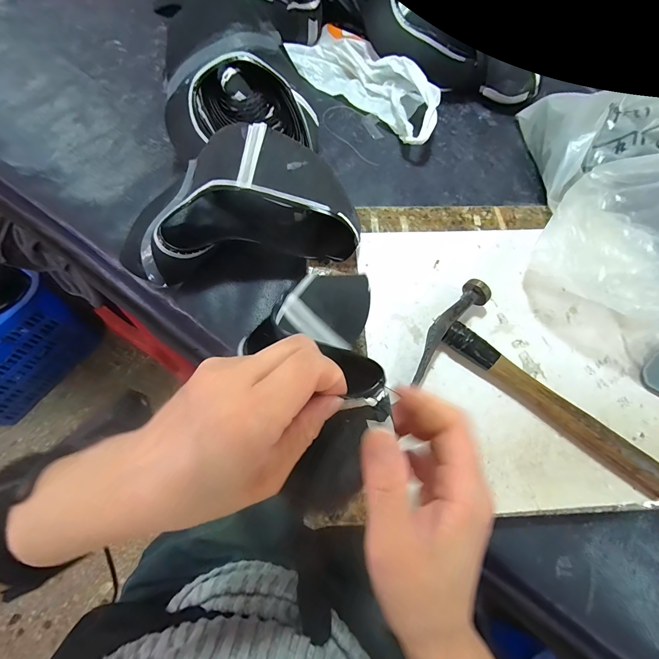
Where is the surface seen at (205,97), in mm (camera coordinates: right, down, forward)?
(-139, -260, 374)

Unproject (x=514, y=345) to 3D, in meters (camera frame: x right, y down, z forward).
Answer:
(0.186, 0.016, 0.336)

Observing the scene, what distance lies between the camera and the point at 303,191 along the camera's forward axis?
332 mm

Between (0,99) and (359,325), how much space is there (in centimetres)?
64.1

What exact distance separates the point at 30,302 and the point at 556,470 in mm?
1058

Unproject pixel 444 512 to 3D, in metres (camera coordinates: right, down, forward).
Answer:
(0.054, 0.086, 0.158)

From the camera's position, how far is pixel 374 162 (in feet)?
1.49

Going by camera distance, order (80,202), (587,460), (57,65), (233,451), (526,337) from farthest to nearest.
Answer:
(57,65)
(80,202)
(526,337)
(587,460)
(233,451)

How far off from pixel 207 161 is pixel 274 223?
93 millimetres

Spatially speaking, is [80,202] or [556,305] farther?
[80,202]

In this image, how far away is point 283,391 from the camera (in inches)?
5.74

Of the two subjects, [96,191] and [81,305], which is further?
[81,305]

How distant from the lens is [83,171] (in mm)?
441

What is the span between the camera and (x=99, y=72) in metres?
0.52

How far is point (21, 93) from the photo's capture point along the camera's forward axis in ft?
1.61

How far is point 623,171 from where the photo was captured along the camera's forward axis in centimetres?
36.4

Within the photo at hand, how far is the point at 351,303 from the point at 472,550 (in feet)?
0.59

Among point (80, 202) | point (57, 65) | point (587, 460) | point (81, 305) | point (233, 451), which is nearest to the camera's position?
point (233, 451)

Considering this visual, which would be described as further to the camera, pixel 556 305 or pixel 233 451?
pixel 556 305

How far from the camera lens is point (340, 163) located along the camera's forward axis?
444mm

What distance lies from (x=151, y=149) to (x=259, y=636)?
548mm

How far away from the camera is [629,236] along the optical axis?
0.35 metres

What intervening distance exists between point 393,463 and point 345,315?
0.14 meters
